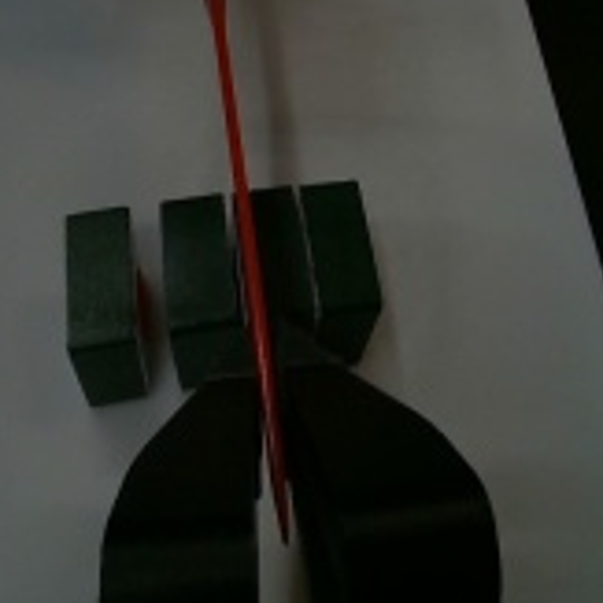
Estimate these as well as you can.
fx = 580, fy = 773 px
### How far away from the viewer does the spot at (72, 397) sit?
21.5 centimeters.

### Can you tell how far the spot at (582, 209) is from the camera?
26.5 centimeters.

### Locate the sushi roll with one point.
Sushi roll not visible.

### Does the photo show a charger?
No.

